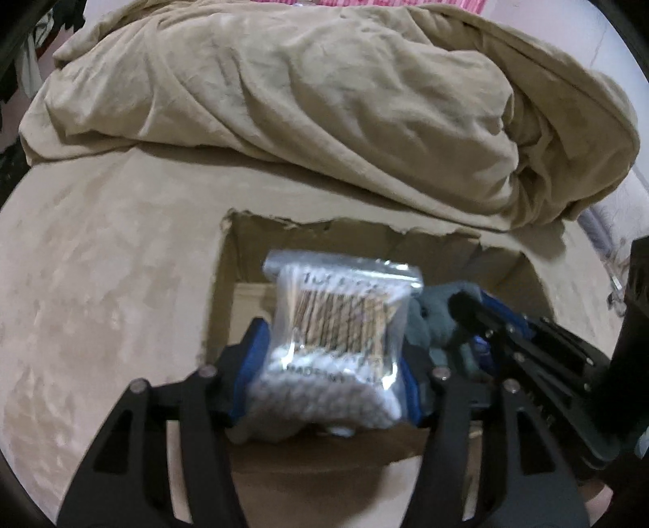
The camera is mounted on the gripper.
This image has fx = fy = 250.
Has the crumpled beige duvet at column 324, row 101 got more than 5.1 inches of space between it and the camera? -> yes
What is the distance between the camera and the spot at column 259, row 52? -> Depth: 7.0 inches.
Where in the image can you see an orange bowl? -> This photo doesn't show any orange bowl.
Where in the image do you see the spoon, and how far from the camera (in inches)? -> There isn't a spoon in this view.
